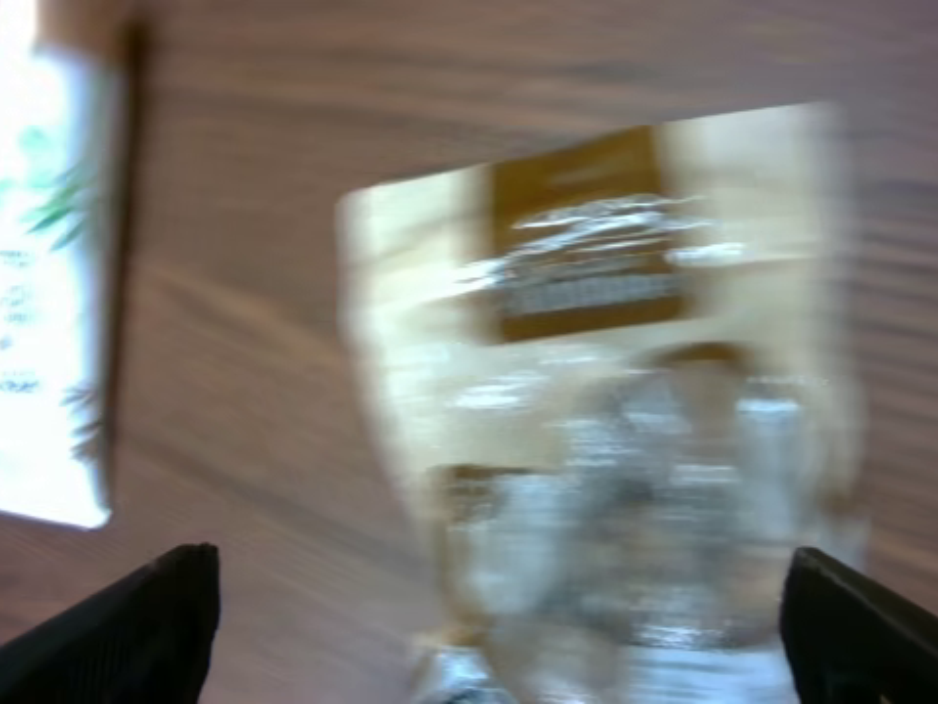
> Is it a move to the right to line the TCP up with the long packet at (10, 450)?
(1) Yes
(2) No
2
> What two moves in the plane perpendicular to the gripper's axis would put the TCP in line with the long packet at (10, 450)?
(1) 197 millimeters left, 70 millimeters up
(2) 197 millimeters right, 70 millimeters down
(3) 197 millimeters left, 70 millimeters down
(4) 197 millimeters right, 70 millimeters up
3
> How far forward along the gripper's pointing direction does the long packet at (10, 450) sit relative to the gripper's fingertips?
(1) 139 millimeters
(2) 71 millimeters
1
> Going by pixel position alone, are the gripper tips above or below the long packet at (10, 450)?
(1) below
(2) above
1
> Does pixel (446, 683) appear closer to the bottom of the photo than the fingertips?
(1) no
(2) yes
2
